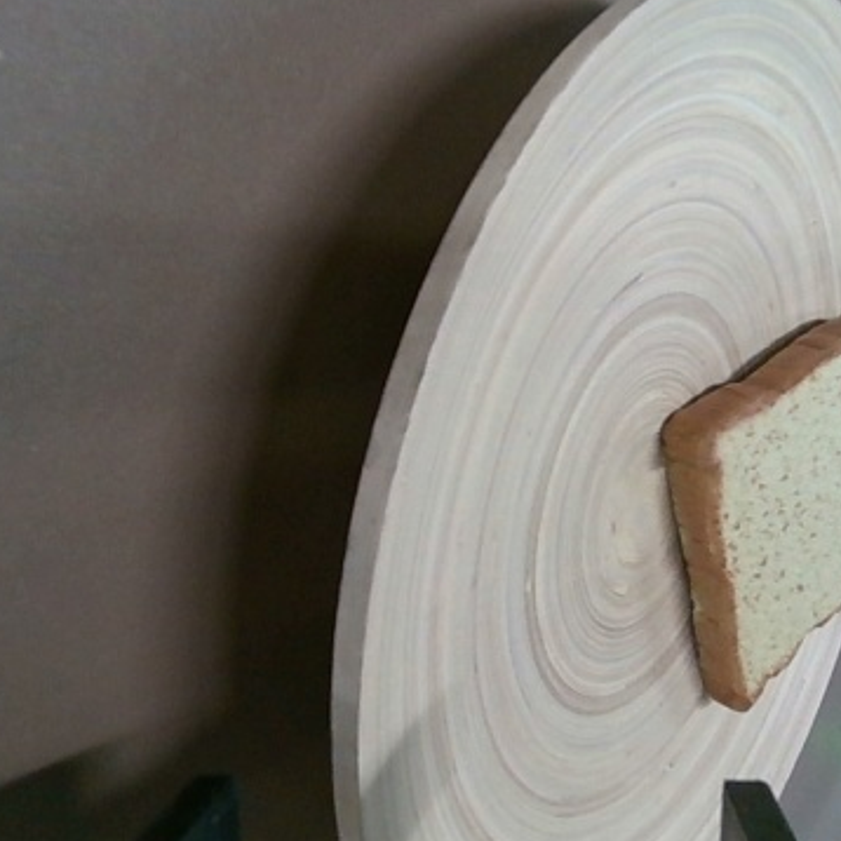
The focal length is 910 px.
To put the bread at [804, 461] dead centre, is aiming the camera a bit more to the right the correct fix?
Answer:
yes
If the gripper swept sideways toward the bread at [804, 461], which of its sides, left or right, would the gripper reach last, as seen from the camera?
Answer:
right
